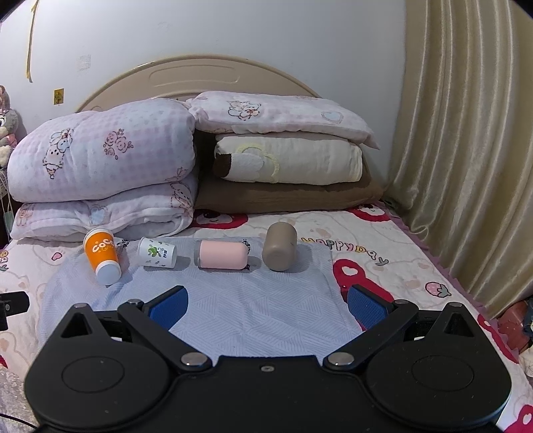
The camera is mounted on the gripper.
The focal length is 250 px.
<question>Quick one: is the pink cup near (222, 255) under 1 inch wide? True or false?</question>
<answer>false</answer>
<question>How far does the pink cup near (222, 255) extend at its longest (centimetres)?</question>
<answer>11.7</answer>
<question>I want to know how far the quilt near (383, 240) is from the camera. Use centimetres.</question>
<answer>73.2</answer>
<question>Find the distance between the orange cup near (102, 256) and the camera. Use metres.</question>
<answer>0.453</answer>
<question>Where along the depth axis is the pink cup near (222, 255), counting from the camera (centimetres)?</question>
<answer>52.3</answer>
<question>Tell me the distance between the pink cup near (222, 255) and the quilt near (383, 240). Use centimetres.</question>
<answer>51.3</answer>
